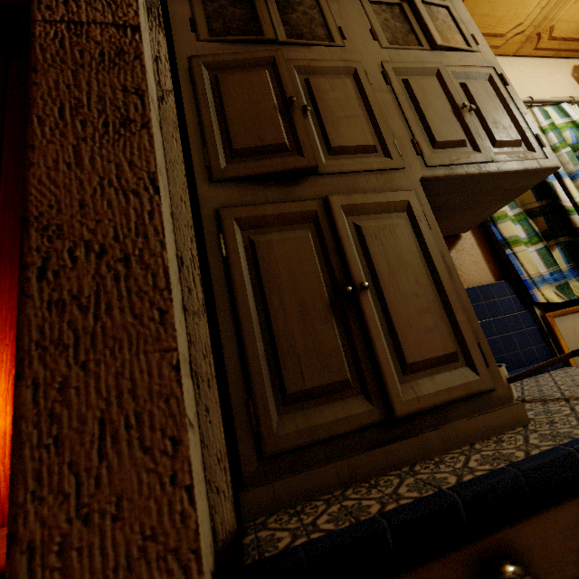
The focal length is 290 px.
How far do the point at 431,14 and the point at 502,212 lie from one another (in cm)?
96

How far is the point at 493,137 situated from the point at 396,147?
16.7 inches

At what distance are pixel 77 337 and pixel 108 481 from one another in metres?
0.21

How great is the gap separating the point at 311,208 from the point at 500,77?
1.09 meters

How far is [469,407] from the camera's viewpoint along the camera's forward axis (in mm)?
703

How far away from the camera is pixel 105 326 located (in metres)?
0.46

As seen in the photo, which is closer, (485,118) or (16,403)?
(16,403)

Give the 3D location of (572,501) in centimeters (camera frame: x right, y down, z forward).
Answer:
(48, 36, 49)

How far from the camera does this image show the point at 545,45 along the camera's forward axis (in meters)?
2.15

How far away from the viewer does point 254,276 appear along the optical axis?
2.37 feet

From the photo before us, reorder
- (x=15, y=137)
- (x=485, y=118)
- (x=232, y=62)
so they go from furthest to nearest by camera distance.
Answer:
1. (x=15, y=137)
2. (x=485, y=118)
3. (x=232, y=62)

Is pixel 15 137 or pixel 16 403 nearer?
pixel 16 403

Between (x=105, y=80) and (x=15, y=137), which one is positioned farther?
(x=15, y=137)

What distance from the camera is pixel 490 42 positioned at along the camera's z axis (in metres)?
2.03

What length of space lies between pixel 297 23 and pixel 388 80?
1.33 feet

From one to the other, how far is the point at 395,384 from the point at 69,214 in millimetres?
738

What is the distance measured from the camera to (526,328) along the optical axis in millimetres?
1372

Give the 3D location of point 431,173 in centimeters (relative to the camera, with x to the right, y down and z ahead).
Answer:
(46, -38, 94)

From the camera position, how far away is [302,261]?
2.43ft

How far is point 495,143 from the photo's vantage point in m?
1.05

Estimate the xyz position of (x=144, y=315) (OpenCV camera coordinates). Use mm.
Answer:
(-238, 42, 474)

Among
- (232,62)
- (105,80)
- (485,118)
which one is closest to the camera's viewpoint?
(105,80)

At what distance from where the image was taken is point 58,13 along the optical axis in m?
0.65
